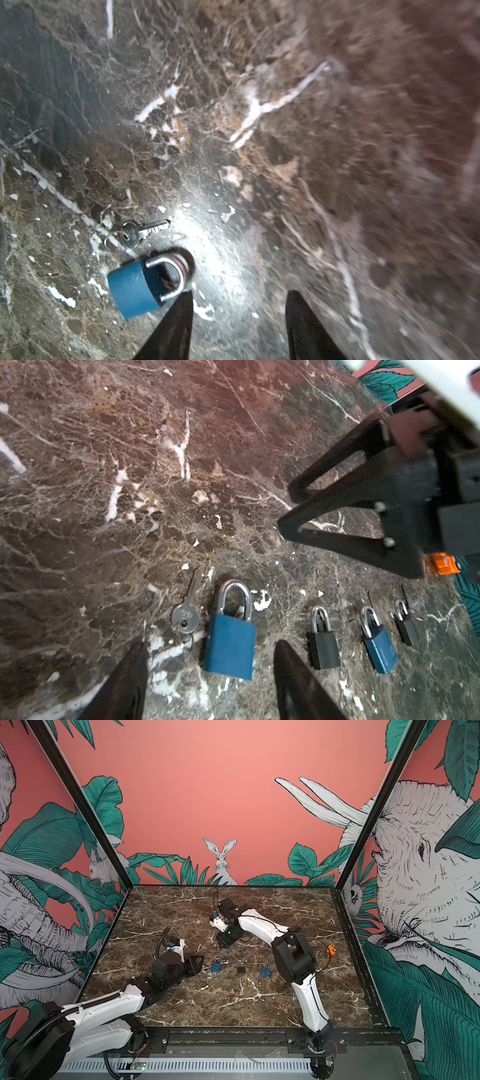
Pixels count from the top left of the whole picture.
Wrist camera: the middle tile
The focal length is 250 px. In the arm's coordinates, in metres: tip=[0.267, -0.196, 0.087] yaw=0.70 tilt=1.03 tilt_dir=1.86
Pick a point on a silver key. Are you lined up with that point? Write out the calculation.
Silver key: pixel (187, 609)
Where the gripper would land if lowered straight down: (137, 648)
Offset right in the picture ≈ 0.032 m
Offset up in the picture ≈ 0.023 m
Picture right, in the arm's axes = (cos(yaw), sin(yaw)) = (cos(0.70), sin(0.70)) = (0.765, 0.644)
Picture up, in the arm's axes = (-sin(yaw), cos(yaw)) = (-0.644, 0.765)
Move = offset right × picture right + offset up × picture up = 0.032 × (0.765, 0.644) + 0.023 × (-0.644, 0.765) = (0.010, 0.038) m
Goal = tip + move = (0.267, -0.196) + (0.010, 0.038) = (0.277, -0.158) m
Length of the move = √(0.010² + 0.038²) = 0.039 m
Lined up (within 0.02 m)? 0.039 ≥ 0.02, so no
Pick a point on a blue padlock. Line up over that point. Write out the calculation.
Blue padlock: pixel (229, 647)
Where the gripper would land if lowered straight down: (137, 648)
Offset right in the picture ≈ 0.059 m
Offset up in the picture ≈ -0.001 m
Picture right, in the arm's axes = (cos(yaw), sin(yaw)) = (cos(0.70), sin(0.70)) = (0.765, 0.644)
Picture up, in the arm's axes = (-sin(yaw), cos(yaw)) = (-0.644, 0.765)
Move = offset right × picture right + offset up × picture up = 0.059 × (0.765, 0.644) + (-0.001) × (-0.644, 0.765) = (0.046, 0.037) m
Goal = tip + move = (0.267, -0.196) + (0.046, 0.037) = (0.313, -0.159) m
Length of the move = √(0.046² + 0.037²) = 0.059 m
Lined up before the move (within 0.02 m)? 0.059 ≥ 0.02, so no
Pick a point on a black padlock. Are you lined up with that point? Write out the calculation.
Black padlock: pixel (324, 644)
Where the gripper would land if lowered straight down: (137, 648)
Offset right in the picture ≈ 0.169 m
Offset up in the picture ≈ -0.001 m
Picture right, in the arm's axes = (cos(yaw), sin(yaw)) = (cos(0.70), sin(0.70)) = (0.765, 0.644)
Picture up, in the arm's axes = (-sin(yaw), cos(yaw)) = (-0.644, 0.765)
Move = offset right × picture right + offset up × picture up = 0.169 × (0.765, 0.644) + (-0.001) × (-0.644, 0.765) = (0.130, 0.108) m
Goal = tip + move = (0.267, -0.196) + (0.130, 0.108) = (0.397, -0.088) m
Length of the move = √(0.130² + 0.108²) = 0.169 m
Lined up (within 0.02 m)? 0.169 ≥ 0.02, so no
